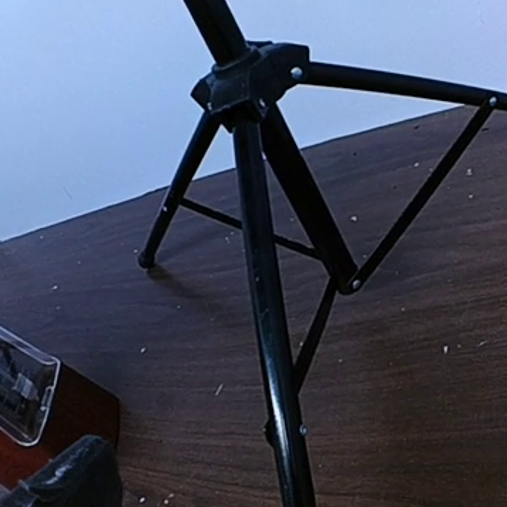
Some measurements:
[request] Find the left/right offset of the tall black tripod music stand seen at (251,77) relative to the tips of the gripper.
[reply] left 3.1 cm
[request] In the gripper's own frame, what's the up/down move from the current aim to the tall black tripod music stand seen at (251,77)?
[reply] up 5.6 cm
